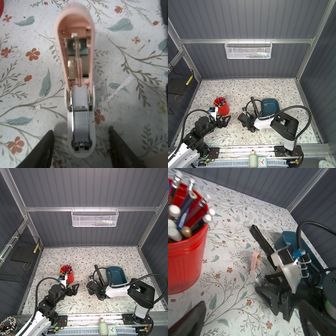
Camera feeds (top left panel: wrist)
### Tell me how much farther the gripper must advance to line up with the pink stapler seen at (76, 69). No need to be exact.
Close to 1 centimeter.

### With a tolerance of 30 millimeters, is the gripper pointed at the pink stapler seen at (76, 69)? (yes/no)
No.

